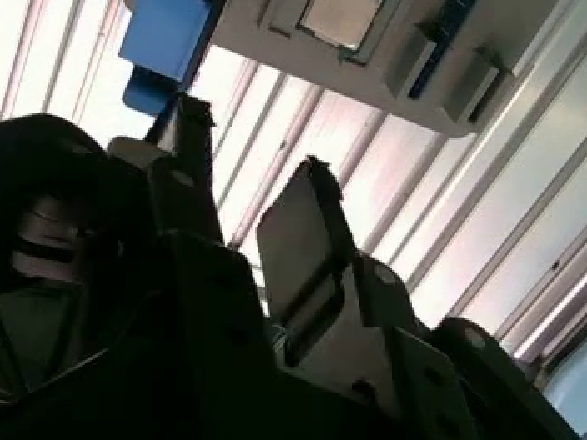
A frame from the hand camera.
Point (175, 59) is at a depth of 19.8 centimeters.
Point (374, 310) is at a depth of 11.5 centimeters.
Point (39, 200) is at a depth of 9.6 centimeters.
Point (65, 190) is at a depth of 9.8 centimeters.
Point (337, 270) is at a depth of 13.0 centimeters.
